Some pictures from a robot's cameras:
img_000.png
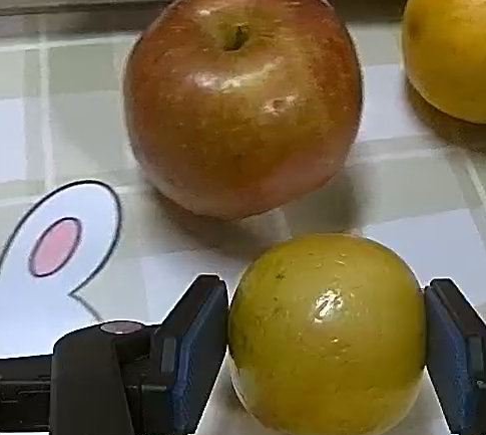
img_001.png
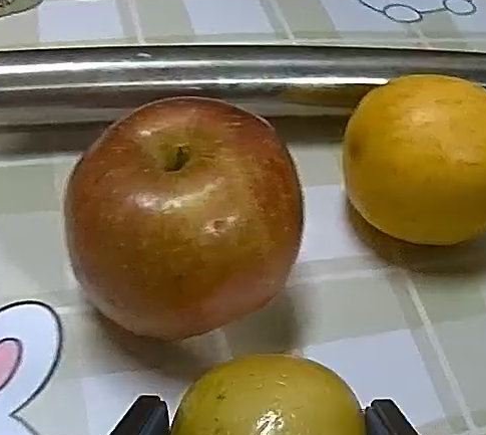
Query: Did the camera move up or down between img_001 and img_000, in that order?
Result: down
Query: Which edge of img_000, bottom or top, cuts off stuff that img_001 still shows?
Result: top
